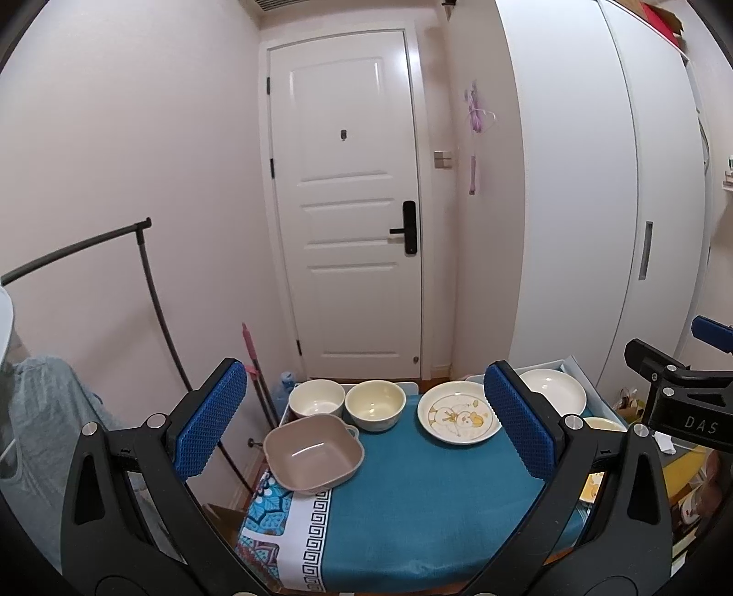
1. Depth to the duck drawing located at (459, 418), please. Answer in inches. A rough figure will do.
19 inches
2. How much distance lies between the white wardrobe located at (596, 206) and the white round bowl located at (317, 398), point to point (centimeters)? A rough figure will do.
83 centimeters
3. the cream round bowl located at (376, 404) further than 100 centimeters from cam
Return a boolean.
false
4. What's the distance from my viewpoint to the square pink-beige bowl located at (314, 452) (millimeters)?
421 millimeters
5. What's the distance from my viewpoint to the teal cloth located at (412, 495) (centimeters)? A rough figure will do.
33 centimeters
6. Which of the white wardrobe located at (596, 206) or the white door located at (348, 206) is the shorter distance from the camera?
the white wardrobe
